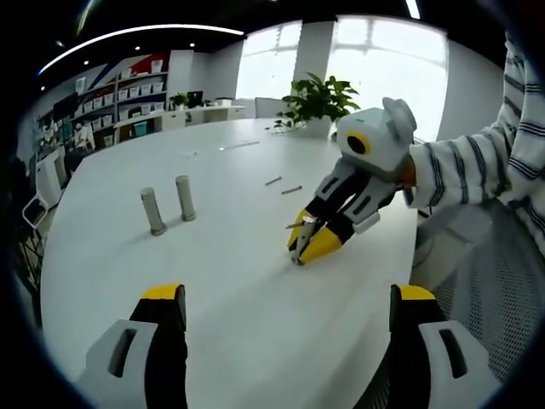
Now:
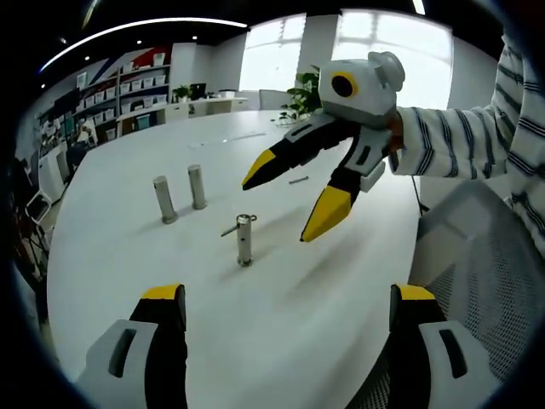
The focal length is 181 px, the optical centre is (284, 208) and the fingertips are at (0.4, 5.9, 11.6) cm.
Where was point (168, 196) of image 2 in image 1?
[156, 207]
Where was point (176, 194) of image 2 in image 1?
[164, 206]
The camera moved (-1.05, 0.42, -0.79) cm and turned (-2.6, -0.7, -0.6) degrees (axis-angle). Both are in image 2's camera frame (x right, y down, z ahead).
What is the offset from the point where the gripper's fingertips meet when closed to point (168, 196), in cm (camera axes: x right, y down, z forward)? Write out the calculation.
Match in image 1: (156, 207)
Lens distortion: too large to triangulate
Depth by eye ≈ 20.5 cm
Right of the camera ≈ -15.5 cm
Down from the camera ≈ -1.7 cm
From the fingertips = (right, down, depth) - fingertips = (-15.5, -1.7, 20.5) - (0.4, 5.9, 11.6) = (-15.9, -7.6, 8.9) cm
Between the fingers? no
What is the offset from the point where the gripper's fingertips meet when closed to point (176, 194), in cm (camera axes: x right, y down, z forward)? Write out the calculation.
Match in image 1: (164, 206)
Lens distortion: too large to triangulate
Depth by eye ≈ 27.3 cm
Right of the camera ≈ -18.8 cm
Down from the camera ≈ -2.4 cm
From the fingertips = (right, down, depth) - fingertips = (-18.8, -2.4, 27.3) - (0.4, 5.9, 11.6) = (-19.2, -8.3, 15.7) cm
Between the fingers? no
